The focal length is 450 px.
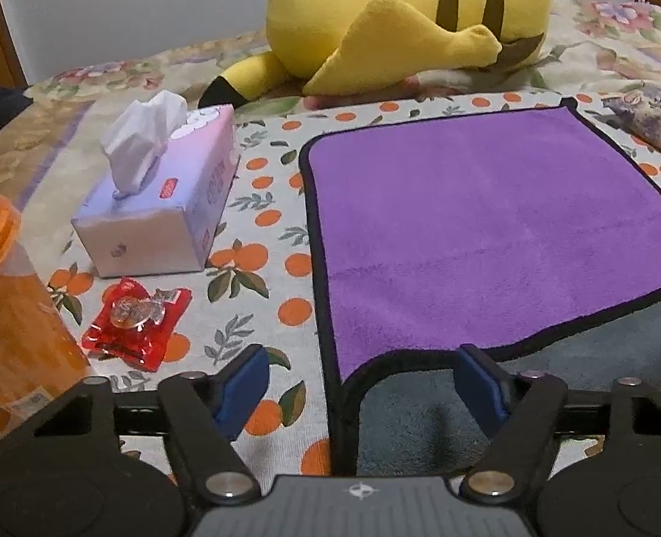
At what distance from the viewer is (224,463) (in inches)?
2.67

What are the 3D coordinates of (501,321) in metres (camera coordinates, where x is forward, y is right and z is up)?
(0.237, 0.096, -0.030)

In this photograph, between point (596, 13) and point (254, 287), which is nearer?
point (254, 287)

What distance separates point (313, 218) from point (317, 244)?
0.028 m

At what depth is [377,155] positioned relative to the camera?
1.243 feet

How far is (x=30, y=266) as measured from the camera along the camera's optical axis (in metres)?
0.181

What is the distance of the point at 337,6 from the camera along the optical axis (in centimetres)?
44.7

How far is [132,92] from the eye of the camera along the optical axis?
2.137ft

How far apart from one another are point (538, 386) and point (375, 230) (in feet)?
0.733

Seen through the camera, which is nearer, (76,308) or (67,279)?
(76,308)

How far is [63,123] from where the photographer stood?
0.567 metres

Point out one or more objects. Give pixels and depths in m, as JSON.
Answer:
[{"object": "red wrapper", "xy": [138, 321], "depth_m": 0.258}, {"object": "orange-print cloth", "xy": [270, 219], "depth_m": 0.338}, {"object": "towel", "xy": [598, 353], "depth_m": 0.195}]

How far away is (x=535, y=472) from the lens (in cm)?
6.2

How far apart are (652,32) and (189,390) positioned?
1.054m

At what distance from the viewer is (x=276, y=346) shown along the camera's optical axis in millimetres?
251

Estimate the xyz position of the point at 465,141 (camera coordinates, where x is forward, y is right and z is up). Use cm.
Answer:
(38.3, 12.3, 11.6)

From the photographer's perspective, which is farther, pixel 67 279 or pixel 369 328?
pixel 67 279

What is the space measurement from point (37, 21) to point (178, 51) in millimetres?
1131
